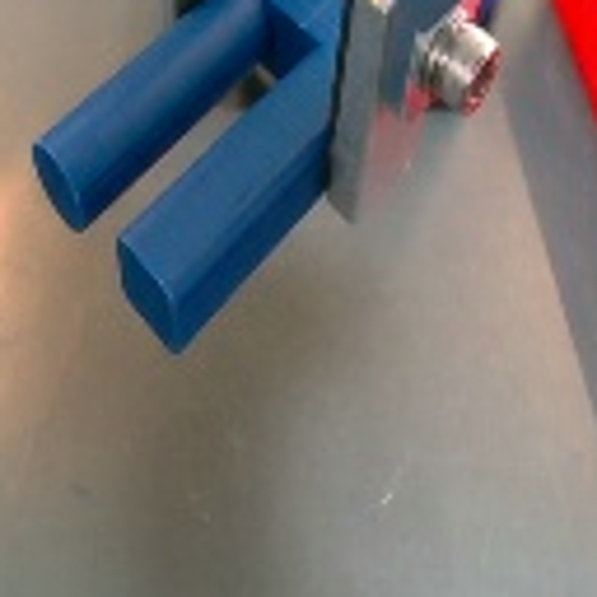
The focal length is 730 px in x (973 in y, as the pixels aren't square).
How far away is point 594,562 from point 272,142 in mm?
135

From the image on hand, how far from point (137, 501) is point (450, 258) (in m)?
0.120

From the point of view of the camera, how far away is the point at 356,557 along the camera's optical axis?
0.667 ft

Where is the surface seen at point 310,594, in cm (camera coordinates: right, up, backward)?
(0.3, -5.8, -19.7)

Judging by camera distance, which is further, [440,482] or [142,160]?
[440,482]

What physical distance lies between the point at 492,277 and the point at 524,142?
0.054 meters

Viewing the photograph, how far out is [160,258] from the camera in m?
0.125

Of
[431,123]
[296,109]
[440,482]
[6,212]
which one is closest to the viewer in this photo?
[296,109]

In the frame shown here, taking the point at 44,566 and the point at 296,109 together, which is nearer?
the point at 296,109

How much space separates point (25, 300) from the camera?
0.228 m

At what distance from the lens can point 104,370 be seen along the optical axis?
22.0cm

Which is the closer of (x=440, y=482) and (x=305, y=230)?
(x=440, y=482)

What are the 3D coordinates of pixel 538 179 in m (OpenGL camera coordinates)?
(0.087, 0.033, -0.273)

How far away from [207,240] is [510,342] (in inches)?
5.53

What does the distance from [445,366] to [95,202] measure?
0.130 meters

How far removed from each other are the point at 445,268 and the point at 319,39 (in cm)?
11.5

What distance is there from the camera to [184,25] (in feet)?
0.491

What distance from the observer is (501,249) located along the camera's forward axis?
25.6 centimetres

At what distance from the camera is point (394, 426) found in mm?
222

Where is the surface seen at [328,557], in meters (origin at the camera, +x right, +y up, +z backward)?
(0.008, -0.052, -0.202)

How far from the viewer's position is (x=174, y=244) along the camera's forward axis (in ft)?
0.415

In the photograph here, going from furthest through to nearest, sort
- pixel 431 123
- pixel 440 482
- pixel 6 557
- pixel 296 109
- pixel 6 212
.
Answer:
pixel 431 123
pixel 6 212
pixel 440 482
pixel 6 557
pixel 296 109

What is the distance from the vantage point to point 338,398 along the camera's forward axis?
8.83 inches
